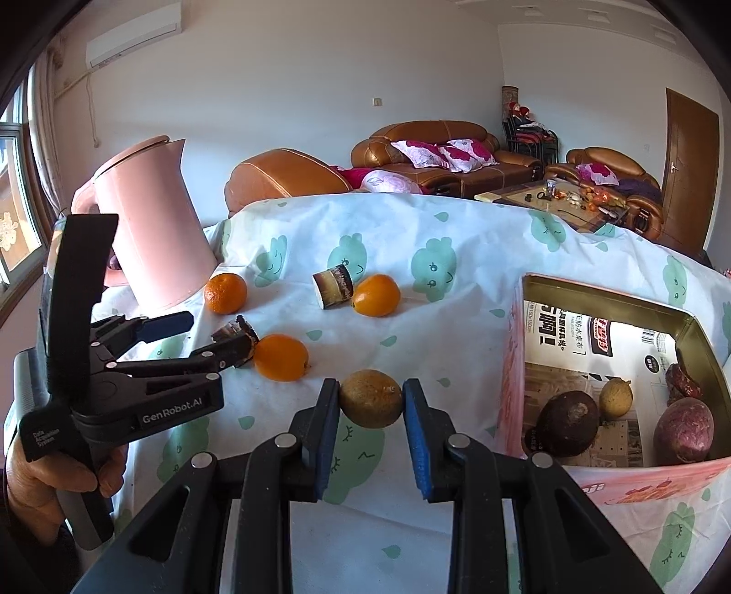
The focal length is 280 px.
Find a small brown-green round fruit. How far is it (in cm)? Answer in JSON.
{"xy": [369, 398], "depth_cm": 10.8}
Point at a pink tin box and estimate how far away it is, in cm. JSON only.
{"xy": [607, 297], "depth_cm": 16.5}
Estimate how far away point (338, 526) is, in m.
0.113
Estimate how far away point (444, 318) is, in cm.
22.0
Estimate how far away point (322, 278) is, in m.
0.241
